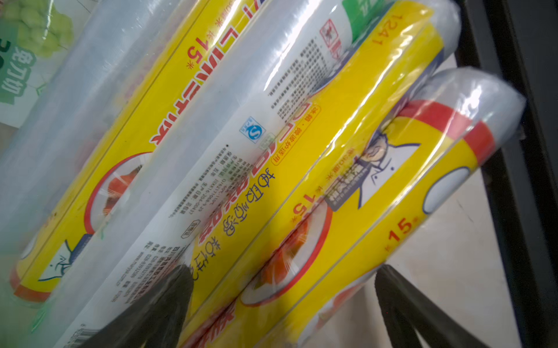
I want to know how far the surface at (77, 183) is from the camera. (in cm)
10.6 centimetres
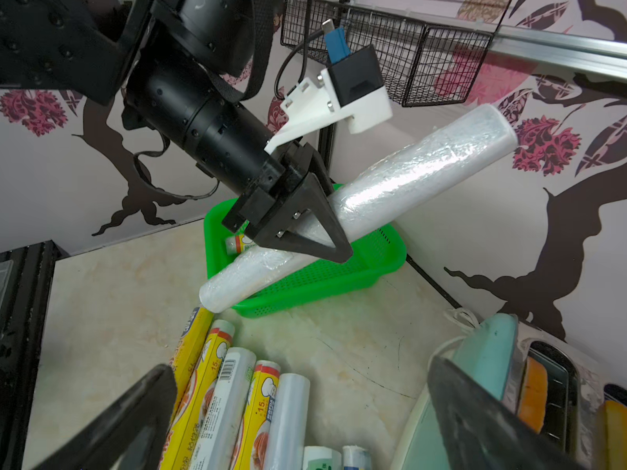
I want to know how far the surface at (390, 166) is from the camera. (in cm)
20.6 centimetres
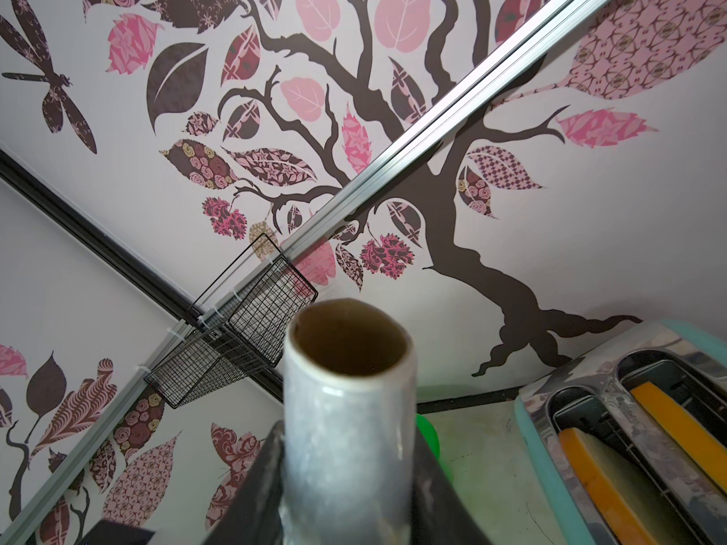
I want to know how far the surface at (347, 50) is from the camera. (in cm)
32.4 centimetres
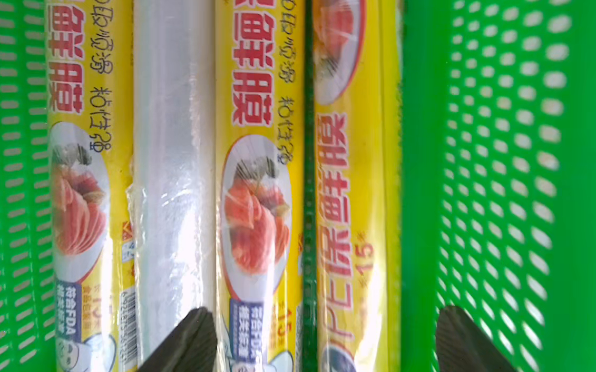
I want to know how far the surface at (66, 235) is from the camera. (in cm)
16.4 centimetres
